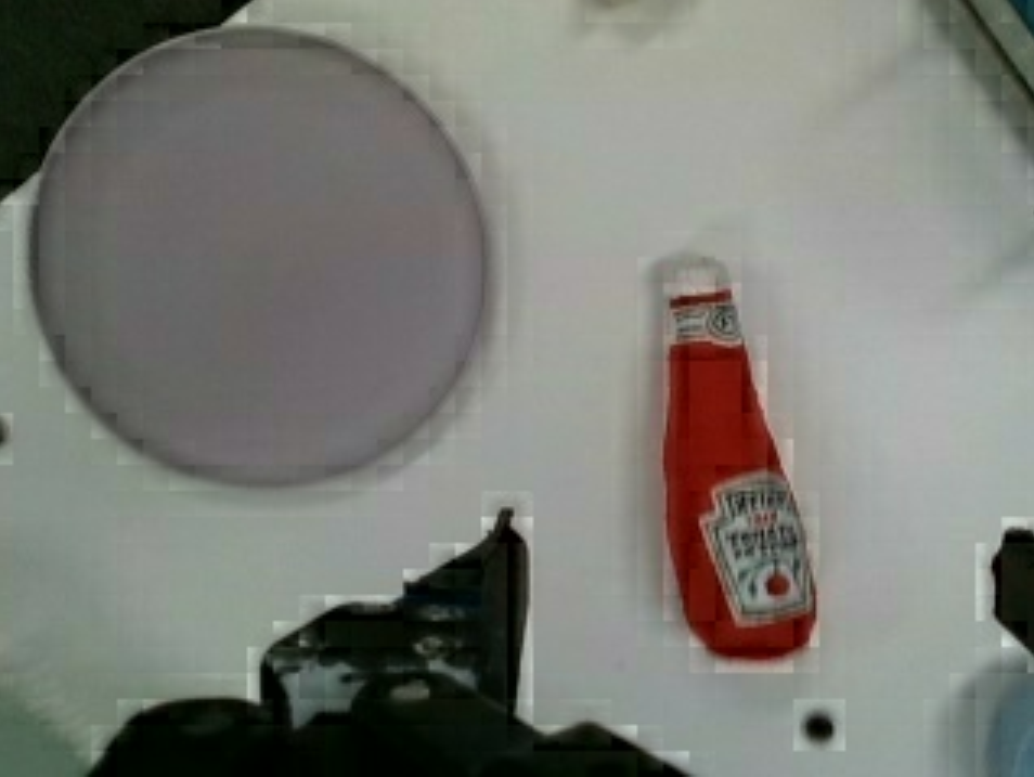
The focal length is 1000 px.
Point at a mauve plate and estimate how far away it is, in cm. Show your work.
Position in the image: (255, 255)
Opposite edges: (30, 255), (482, 255)
Size in pixels = 482 - 30 = 452 px
Actual size ≈ 22.6 cm
Distance = focal length × actual size / size in pixels = 1000 × 22.6 / 452 = 50.0 cm
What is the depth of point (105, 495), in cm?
52.3
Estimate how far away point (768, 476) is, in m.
0.514
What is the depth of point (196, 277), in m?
0.508
